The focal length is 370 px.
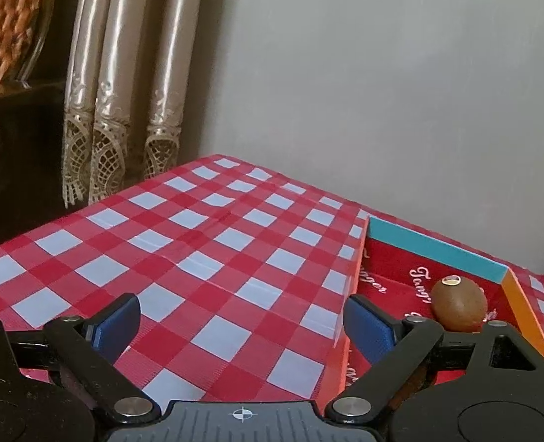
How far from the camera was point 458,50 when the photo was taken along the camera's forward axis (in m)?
0.44

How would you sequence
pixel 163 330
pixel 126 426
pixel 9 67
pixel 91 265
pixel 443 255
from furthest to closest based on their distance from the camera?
pixel 9 67
pixel 443 255
pixel 91 265
pixel 163 330
pixel 126 426

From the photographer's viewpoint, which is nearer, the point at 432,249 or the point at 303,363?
the point at 303,363

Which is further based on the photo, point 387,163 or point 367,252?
point 387,163

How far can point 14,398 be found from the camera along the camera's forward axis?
0.05 m

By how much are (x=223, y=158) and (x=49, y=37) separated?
1.301 feet

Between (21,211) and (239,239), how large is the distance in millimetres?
478

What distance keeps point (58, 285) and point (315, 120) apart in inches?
17.23

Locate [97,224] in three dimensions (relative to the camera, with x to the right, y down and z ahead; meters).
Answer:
(-0.159, 0.004, 0.316)

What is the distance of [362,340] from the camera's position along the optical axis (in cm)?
12.5

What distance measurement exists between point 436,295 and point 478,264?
0.213 feet

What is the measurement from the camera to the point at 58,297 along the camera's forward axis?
0.22 metres

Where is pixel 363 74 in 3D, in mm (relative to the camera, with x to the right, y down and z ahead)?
(136, -211, 504)

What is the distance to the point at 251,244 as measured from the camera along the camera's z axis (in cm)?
35.2

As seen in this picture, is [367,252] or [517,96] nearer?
[367,252]

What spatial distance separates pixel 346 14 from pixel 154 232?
0.41 meters

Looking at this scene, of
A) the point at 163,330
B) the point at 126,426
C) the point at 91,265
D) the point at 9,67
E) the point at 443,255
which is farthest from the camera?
the point at 9,67

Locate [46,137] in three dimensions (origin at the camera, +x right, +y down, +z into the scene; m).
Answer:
(-0.399, -0.147, 0.565)

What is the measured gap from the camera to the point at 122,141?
1.747 ft

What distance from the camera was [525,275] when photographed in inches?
17.14

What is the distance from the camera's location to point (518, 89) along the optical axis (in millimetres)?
422

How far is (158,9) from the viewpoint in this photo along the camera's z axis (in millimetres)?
487

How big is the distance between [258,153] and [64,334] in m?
0.54
